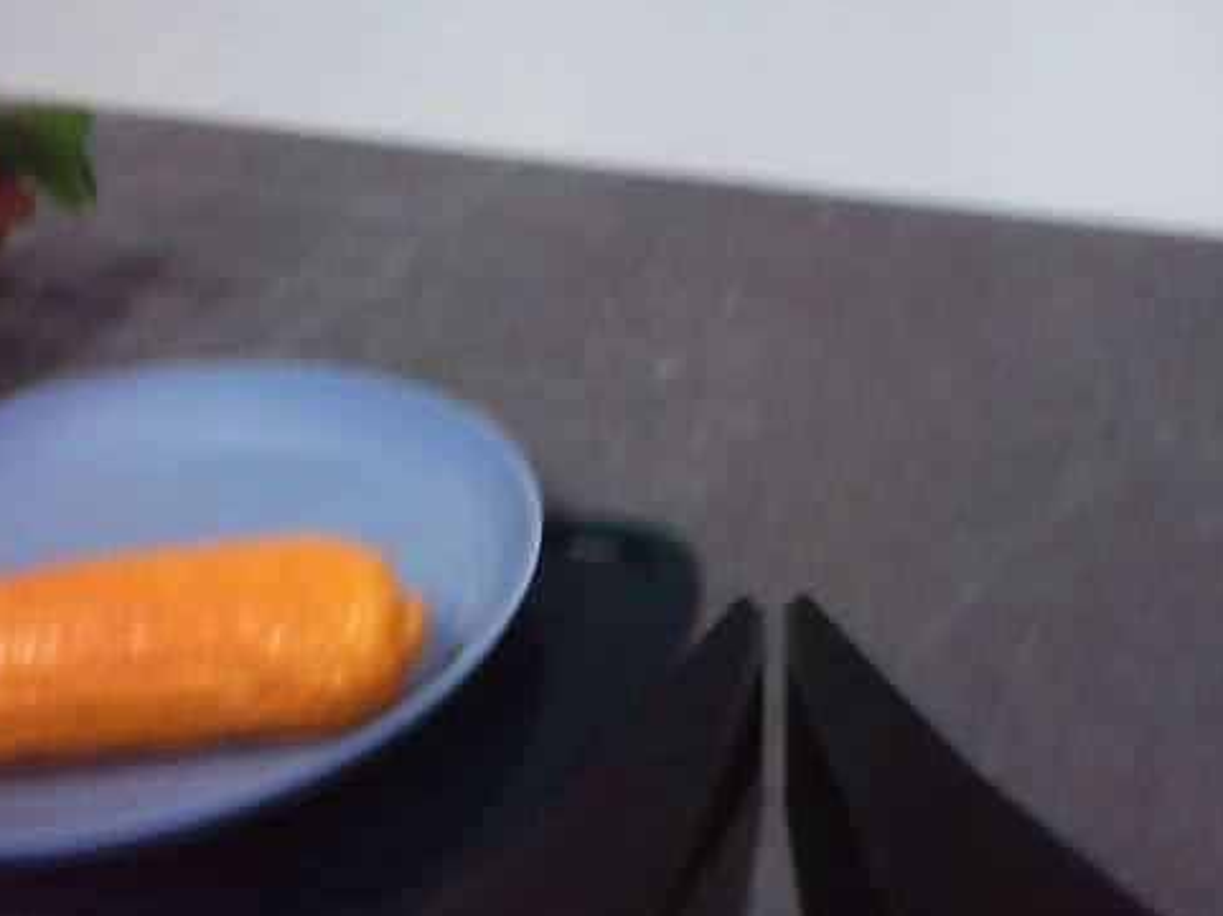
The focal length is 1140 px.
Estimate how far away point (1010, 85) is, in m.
0.707
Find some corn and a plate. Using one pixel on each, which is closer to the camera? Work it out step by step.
Corn: pixel (166, 645), depth ~ 25.9 cm
Plate: pixel (319, 449), depth ~ 38.9 cm
Depths: 25.9 < 38.9
Closer to the camera: corn
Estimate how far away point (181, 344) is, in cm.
48.1
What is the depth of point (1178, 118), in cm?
70.5
